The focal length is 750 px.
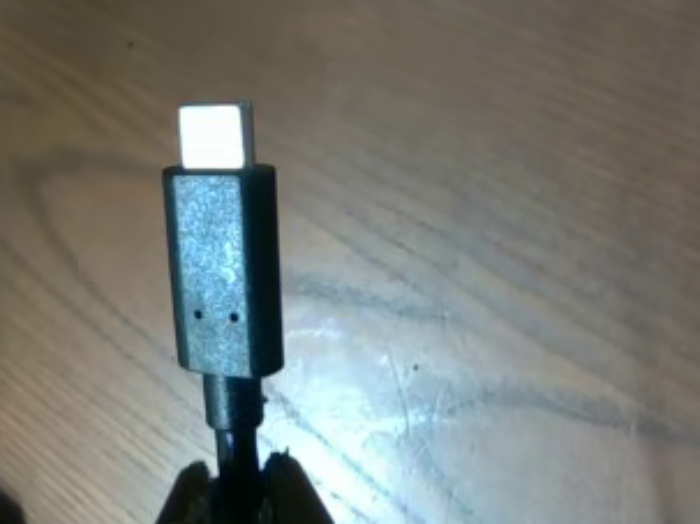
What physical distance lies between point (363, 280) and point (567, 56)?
0.347 ft

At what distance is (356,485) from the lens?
301 millimetres

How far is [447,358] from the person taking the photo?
0.944 feet

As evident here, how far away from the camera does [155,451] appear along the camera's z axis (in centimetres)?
32.8

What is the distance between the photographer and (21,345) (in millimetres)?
348

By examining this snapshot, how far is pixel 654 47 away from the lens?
262 mm

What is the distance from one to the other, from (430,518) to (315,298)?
93 mm

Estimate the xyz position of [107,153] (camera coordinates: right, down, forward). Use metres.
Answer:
(-0.110, -0.049, 0.326)

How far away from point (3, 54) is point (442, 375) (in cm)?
25.2

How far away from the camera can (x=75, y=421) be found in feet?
1.12

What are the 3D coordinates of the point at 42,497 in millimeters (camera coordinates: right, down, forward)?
(-151, 116, 350)

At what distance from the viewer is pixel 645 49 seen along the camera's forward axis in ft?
0.86

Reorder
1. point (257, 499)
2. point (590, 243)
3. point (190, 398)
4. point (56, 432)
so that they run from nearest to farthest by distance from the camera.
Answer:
point (257, 499)
point (590, 243)
point (190, 398)
point (56, 432)

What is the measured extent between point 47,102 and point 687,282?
0.27 meters

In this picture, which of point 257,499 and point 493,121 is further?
point 493,121

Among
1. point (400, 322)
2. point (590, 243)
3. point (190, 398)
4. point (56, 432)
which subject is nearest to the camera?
point (590, 243)

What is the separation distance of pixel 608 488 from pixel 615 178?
0.10 m

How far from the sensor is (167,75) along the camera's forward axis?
12.38 inches

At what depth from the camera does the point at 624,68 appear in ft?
0.87

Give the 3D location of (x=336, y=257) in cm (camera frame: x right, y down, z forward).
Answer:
(-0.7, -0.2, 29.8)

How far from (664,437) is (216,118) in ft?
0.76

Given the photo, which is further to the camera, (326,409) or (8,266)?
(8,266)

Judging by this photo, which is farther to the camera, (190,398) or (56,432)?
(56,432)
